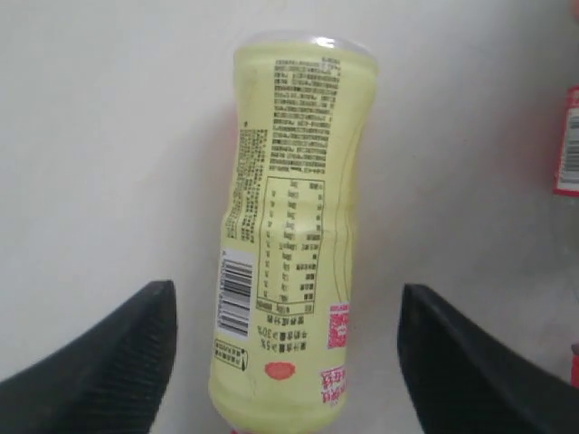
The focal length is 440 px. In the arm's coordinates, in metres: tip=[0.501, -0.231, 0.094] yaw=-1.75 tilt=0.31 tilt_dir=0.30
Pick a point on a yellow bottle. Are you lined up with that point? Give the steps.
Yellow bottle: pixel (289, 227)
Where the gripper would land: (313, 264)
Error right in the picture ≈ -0.009 m
Error up in the picture ≈ 0.015 m
Picture right, in the arm's axes = (cos(yaw), sin(yaw)) = (cos(-1.75), sin(-1.75)) = (-0.178, -0.984)
Picture up, in the arm's axes = (-sin(yaw), cos(yaw)) = (0.984, -0.178)
Move = error right × picture right + error up × picture up = -0.009 × (-0.178, -0.984) + 0.015 × (0.984, -0.178) = (0.016, 0.006) m
Goal = tip + move = (0.501, -0.231) + (0.016, 0.006) = (0.517, -0.225) m
Distance to move = √(0.016² + 0.006²) = 0.017 m
Lined up (within 0.02 m)? 0.017 < 0.02, so yes
